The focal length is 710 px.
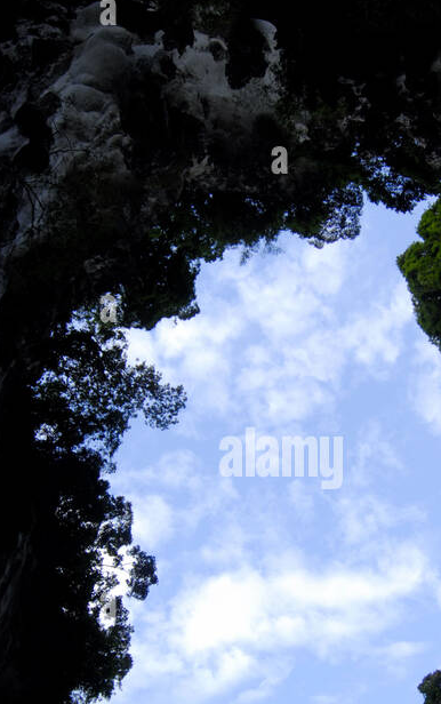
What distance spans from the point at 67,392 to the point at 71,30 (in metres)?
10.2

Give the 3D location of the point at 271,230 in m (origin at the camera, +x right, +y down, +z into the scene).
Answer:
(1.68, -3.58, 23.65)

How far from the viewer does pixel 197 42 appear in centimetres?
1869

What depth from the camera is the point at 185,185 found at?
22.1 m

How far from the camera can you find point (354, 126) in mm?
18828

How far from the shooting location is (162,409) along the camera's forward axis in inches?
962

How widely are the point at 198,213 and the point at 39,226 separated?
24.4 feet

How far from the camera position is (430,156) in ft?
59.9

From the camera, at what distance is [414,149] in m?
18.4

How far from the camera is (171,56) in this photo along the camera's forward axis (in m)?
18.9

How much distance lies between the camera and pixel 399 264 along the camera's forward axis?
1108 inches

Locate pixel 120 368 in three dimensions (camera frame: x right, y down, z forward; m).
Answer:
(-3.24, 0.75, 24.08)

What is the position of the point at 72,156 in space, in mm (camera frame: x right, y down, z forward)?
(-3232, -4125, 17581)

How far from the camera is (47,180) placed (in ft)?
56.8
